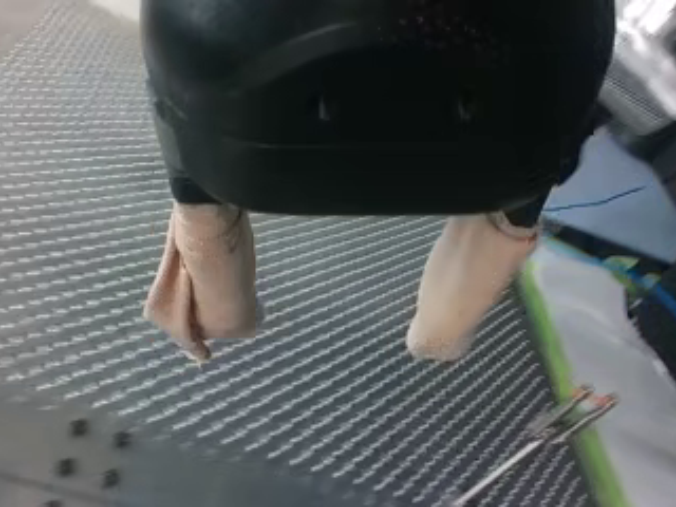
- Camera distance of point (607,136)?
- 157.2 cm.
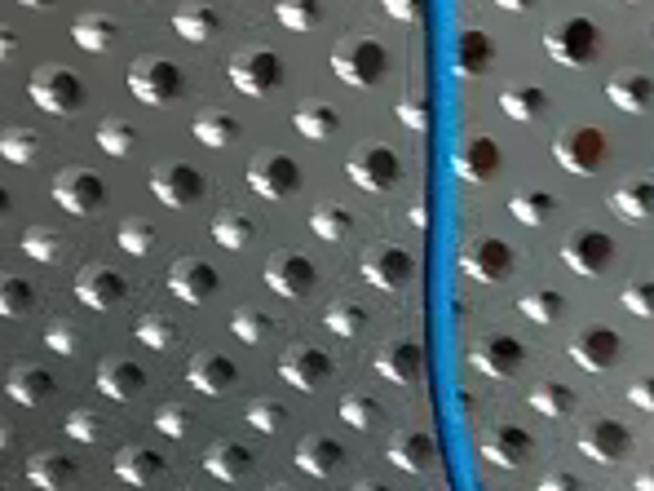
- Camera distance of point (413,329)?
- 25.7 cm.
